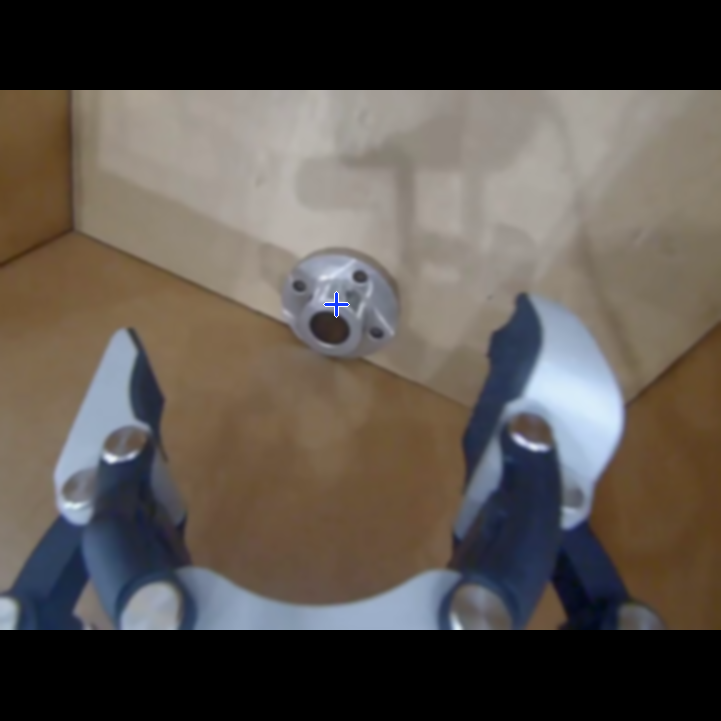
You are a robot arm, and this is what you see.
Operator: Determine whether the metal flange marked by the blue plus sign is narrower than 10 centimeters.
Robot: yes
